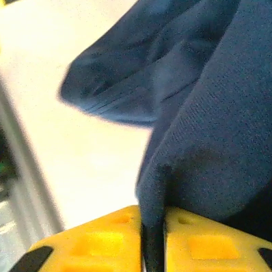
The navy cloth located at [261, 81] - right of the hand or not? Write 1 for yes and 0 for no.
1

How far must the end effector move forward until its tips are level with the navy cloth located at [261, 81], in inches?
0.6 inches more.

